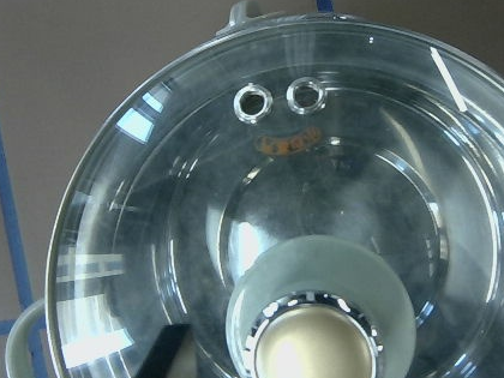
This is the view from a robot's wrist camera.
Question: The knob at (316, 357) closer than 1 cm to the fingertips? Write 1 for yes and 0 for no.
Answer: 0

